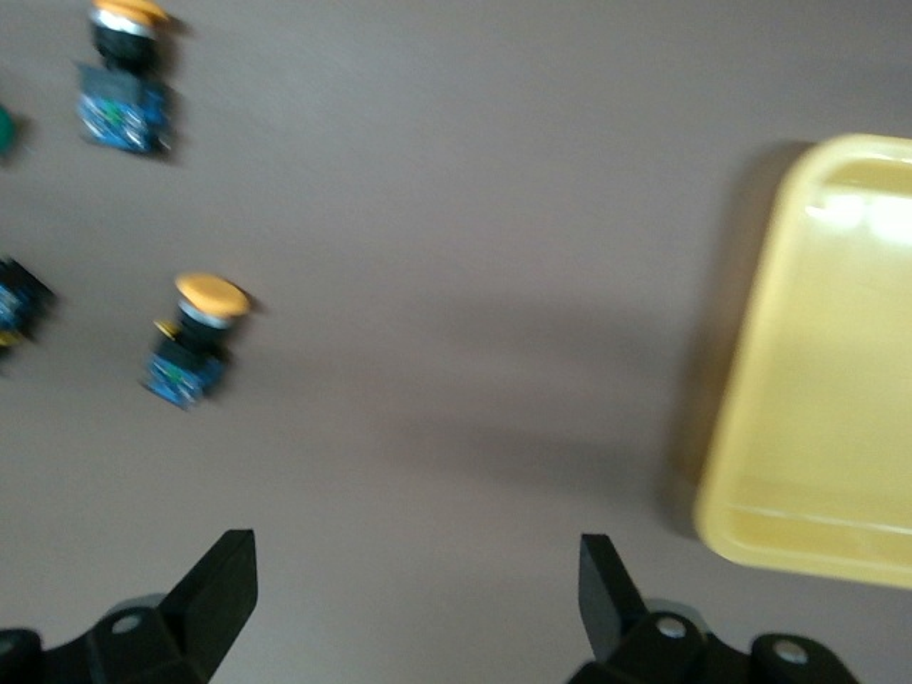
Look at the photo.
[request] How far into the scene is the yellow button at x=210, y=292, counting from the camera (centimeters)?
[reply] That's 33.2 centimeters.
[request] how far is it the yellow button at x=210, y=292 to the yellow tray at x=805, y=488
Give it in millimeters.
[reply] Best guess: 407 millimeters.
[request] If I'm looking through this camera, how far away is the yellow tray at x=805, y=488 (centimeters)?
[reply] I'd estimate 36.9 centimeters.
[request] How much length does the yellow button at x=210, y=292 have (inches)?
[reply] It comes to about 1.7 inches.
